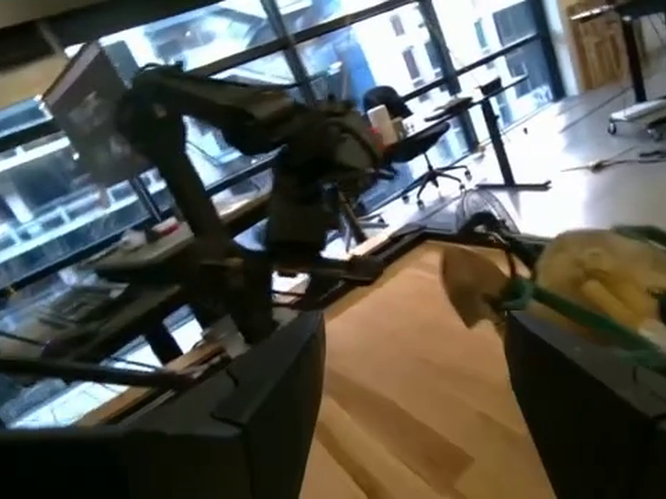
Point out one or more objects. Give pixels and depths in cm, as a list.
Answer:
- bag (650, 312): 27.8 cm

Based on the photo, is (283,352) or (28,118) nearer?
(283,352)

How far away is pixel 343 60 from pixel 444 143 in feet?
3.943

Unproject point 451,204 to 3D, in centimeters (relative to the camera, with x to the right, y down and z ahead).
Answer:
(94.9, -35.9, 351.4)

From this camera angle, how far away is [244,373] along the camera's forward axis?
0.074 m

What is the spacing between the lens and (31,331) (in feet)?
4.069

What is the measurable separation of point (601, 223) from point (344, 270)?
2.315m

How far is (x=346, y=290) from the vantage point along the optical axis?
830 millimetres

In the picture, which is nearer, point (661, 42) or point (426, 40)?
point (661, 42)

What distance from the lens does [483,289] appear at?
0.330 metres

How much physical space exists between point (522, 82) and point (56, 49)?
4131mm

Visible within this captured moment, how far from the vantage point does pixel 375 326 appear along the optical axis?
67.9 centimetres

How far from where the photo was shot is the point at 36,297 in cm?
329.3

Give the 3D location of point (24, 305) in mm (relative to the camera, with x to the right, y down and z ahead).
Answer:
(-2078, 381, 3270)

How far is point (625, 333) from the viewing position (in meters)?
0.259

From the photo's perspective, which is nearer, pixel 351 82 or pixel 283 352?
pixel 283 352

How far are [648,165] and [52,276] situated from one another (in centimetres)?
403.3

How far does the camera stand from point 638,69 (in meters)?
3.272
